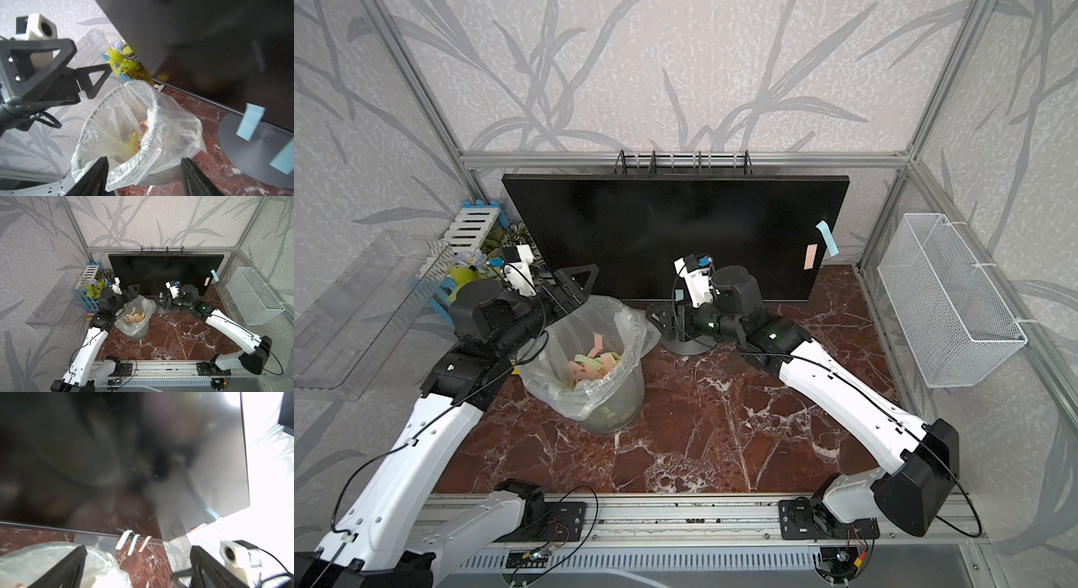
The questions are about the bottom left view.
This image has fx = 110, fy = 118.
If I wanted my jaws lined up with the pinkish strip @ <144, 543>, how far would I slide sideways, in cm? 2.8 right
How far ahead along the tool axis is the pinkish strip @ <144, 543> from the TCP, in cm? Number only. 23.4
